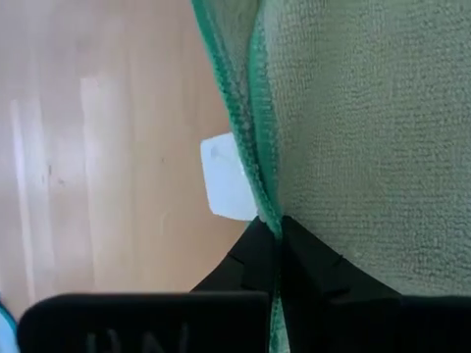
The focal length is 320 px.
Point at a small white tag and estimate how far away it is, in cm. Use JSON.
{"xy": [230, 195], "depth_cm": 14.4}
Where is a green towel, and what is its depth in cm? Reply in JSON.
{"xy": [392, 93], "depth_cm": 10.5}
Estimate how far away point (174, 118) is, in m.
0.16
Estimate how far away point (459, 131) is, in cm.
9.7
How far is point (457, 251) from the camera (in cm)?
9.9
